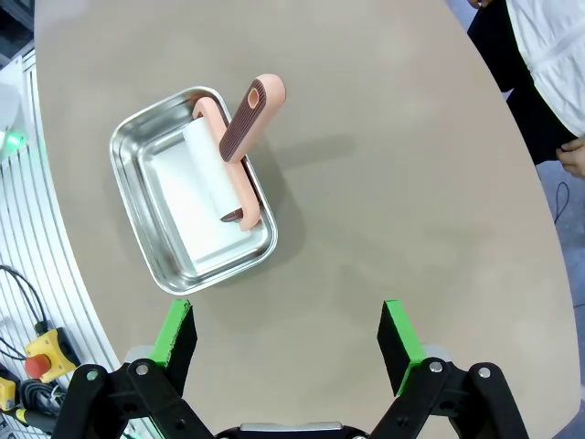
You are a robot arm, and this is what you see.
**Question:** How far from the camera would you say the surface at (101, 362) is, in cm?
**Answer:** 48.2 cm

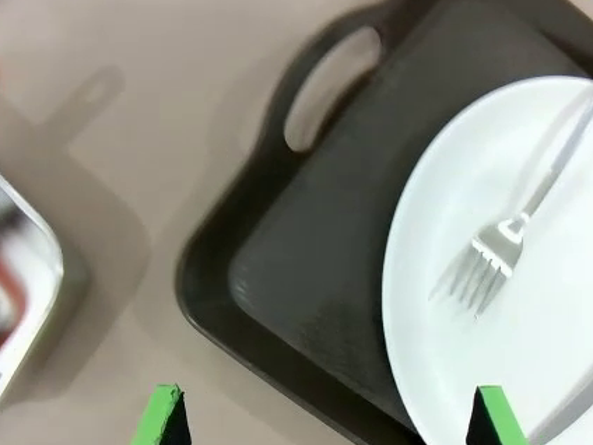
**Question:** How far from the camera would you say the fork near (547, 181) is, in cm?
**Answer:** 26.0 cm

